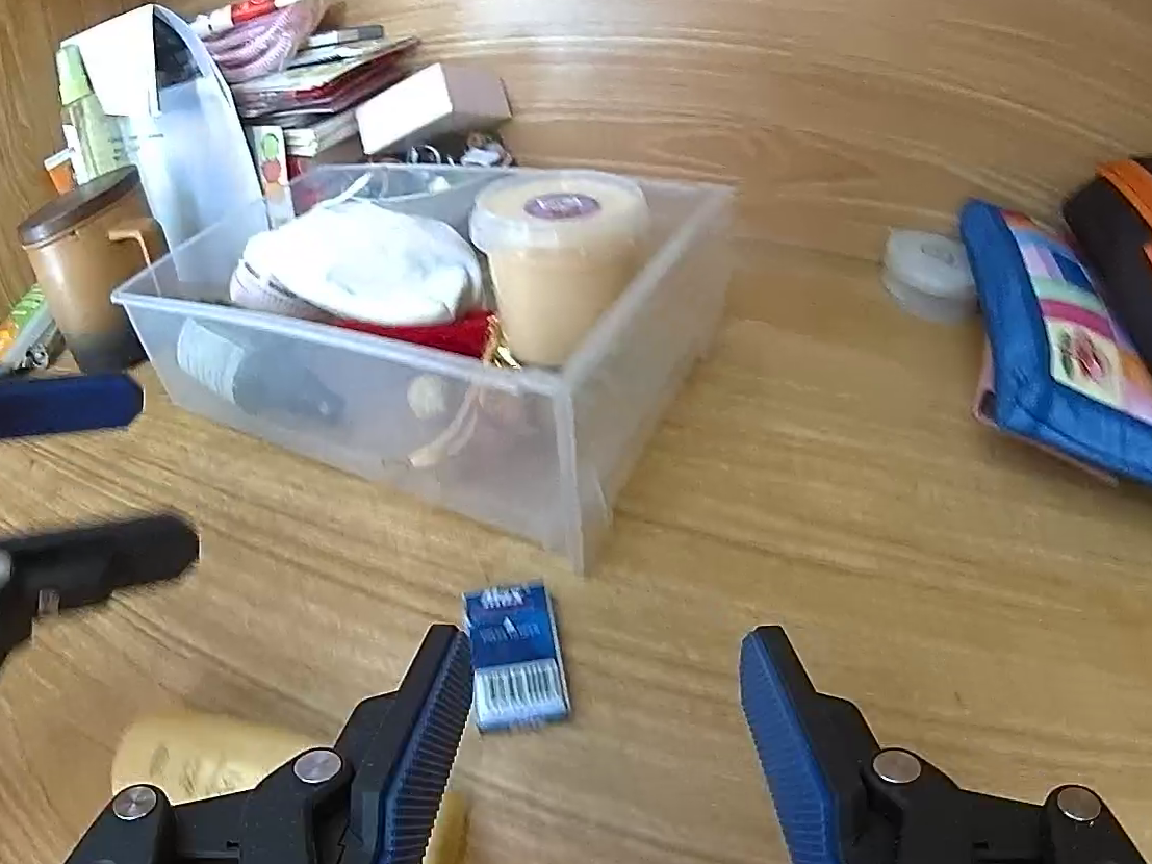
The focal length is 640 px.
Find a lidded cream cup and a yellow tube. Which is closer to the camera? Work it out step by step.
Lidded cream cup: at (561, 261), depth ≈ 21.6 cm
Yellow tube: at (216, 755), depth ≈ 13.8 cm
Comparison: 13.8 < 21.6
Closer to the camera: yellow tube
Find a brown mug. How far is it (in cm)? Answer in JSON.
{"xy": [82, 273], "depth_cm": 26.5}
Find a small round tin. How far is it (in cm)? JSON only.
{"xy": [924, 261], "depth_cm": 32.0}
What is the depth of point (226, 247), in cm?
29.3
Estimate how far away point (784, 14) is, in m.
0.286
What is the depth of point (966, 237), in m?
0.307
